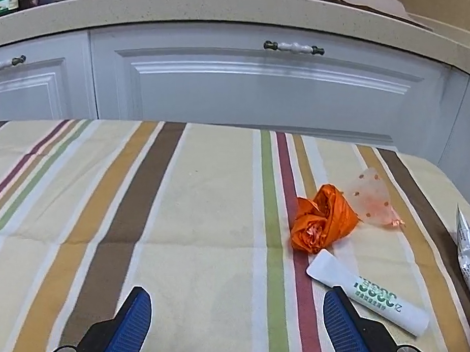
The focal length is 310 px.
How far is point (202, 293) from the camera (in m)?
0.199
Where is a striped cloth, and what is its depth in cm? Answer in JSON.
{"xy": [18, 240], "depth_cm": 21.5}
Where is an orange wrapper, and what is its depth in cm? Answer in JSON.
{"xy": [326, 219], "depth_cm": 22.3}
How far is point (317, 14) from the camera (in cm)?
47.9
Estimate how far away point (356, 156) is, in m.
0.366
